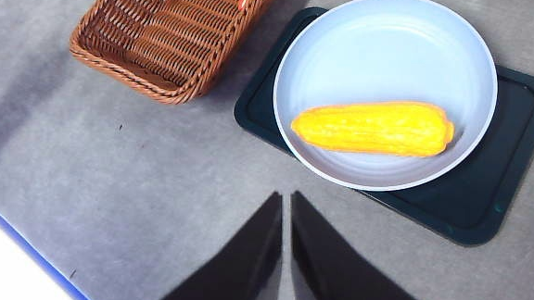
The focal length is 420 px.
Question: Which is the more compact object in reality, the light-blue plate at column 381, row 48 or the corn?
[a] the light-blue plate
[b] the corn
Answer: b

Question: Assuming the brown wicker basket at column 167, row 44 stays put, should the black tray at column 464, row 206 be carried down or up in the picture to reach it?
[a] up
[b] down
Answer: a

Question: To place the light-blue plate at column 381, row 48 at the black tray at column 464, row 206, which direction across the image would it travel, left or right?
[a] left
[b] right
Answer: b

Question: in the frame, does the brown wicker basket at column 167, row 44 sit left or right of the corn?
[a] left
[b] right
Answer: a

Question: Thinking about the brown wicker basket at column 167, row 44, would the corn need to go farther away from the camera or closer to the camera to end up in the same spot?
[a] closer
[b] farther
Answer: b

